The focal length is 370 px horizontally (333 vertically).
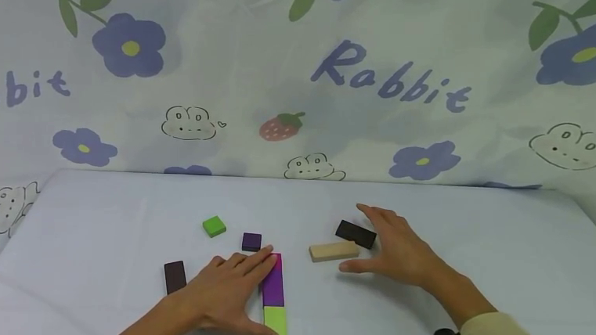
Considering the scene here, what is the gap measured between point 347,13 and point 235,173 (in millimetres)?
393

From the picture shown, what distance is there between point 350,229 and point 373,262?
10.0 cm

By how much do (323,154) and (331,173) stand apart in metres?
0.066

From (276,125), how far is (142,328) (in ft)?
1.235

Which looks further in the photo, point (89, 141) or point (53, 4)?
point (89, 141)

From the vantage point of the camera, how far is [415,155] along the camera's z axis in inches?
27.68

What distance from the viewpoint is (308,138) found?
64.6 cm

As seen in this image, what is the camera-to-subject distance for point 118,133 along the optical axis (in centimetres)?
60.6

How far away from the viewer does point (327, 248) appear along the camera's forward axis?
617 millimetres

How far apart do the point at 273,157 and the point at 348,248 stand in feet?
0.701

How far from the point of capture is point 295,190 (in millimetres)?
740

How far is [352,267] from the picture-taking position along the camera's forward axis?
0.567m

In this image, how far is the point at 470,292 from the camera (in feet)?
1.628

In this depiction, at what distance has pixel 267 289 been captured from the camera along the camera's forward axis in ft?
1.808

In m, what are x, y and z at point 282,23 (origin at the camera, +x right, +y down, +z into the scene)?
(-0.019, -0.205, 0.457)

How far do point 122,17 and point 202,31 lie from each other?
0.108 metres

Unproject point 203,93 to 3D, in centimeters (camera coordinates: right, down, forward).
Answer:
(-14.6, -12.7, 54.2)

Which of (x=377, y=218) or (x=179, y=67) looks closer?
(x=179, y=67)

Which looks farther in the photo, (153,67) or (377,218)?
(377,218)

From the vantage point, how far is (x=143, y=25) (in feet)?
1.452

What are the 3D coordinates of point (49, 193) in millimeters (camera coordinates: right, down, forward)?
(-472, 57, 635)
